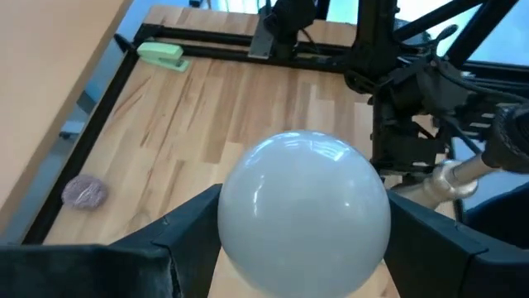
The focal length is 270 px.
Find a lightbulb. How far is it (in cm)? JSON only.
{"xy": [303, 204], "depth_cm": 7.9}
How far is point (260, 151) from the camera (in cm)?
9.0
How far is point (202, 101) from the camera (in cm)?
61.5
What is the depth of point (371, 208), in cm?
8.1
